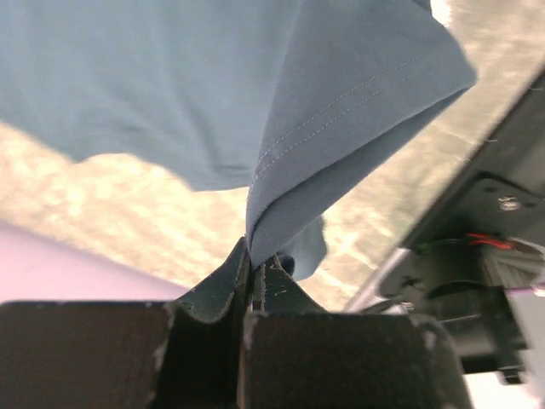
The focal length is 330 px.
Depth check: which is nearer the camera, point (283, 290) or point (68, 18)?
Point (283, 290).
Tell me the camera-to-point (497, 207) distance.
About 12.3 inches.
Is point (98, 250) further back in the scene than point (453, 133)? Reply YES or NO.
YES.
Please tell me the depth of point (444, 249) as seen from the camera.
About 13.2 inches.
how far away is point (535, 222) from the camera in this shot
About 12.4 inches.
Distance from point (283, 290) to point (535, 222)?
About 13.2 inches.
